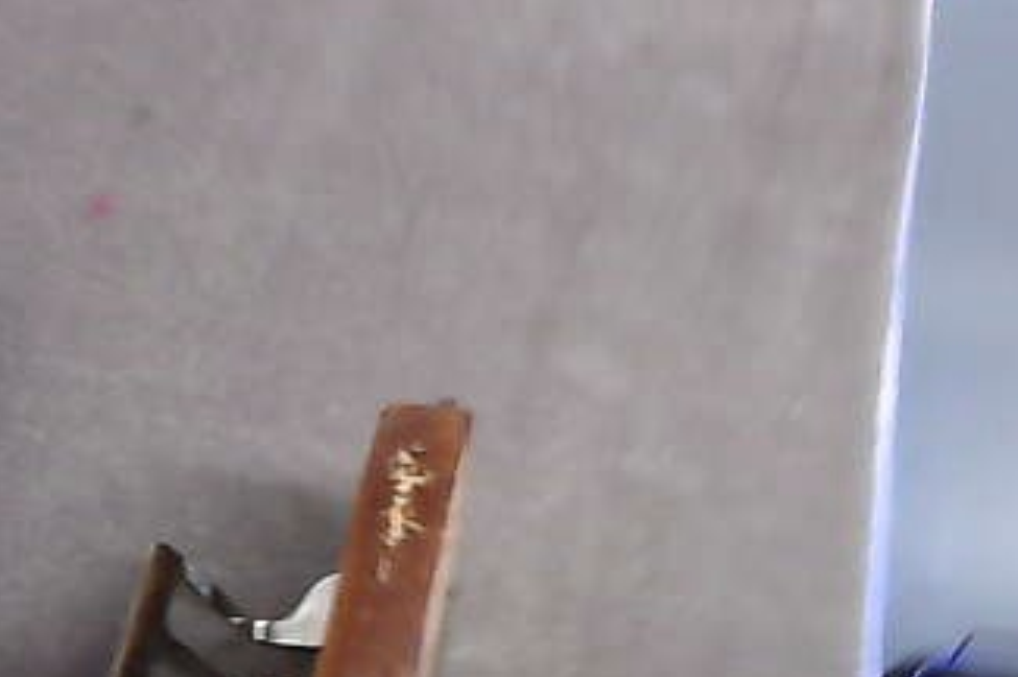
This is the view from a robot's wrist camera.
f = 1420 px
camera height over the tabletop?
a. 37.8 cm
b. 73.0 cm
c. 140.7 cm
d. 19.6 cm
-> a. 37.8 cm
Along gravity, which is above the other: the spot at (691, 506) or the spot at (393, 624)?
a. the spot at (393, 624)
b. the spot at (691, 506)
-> a. the spot at (393, 624)
